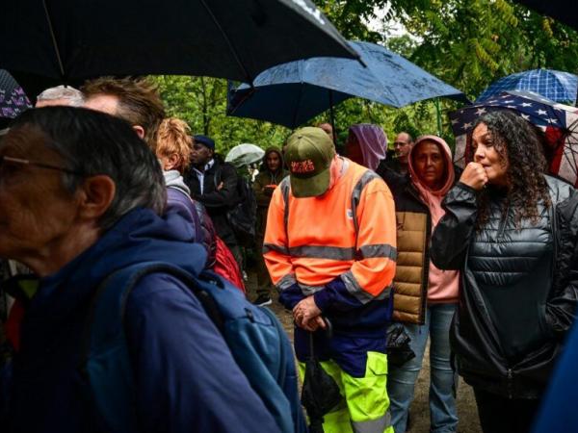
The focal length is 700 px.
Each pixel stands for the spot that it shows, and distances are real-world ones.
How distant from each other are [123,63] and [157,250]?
1436 mm

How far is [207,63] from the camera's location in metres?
2.53

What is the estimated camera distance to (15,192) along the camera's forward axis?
64.1 inches

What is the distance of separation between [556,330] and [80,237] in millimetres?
2170

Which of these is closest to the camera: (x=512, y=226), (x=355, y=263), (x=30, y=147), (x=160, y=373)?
(x=160, y=373)

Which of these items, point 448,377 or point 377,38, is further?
point 377,38

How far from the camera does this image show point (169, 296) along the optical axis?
1368 millimetres

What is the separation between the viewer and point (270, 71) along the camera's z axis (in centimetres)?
586

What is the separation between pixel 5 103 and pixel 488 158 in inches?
152

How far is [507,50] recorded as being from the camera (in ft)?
26.1

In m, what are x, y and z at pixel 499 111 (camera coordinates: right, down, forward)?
(1.02, -0.51, 3.34)

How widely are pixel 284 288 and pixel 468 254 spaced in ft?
3.89

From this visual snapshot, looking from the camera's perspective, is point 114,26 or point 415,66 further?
point 415,66

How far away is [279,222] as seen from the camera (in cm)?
403

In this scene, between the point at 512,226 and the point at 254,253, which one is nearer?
the point at 512,226

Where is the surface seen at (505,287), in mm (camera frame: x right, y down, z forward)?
(968, 317, 3095)

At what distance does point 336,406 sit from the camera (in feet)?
13.1

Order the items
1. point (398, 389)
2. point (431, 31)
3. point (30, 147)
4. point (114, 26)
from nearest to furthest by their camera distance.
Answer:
1. point (30, 147)
2. point (114, 26)
3. point (398, 389)
4. point (431, 31)

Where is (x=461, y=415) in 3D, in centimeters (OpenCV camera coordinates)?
(135, 156, 542)

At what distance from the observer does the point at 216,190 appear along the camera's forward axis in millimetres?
8279

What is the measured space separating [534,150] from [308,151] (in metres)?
1.17

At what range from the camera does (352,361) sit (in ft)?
12.5

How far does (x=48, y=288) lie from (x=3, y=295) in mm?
1635
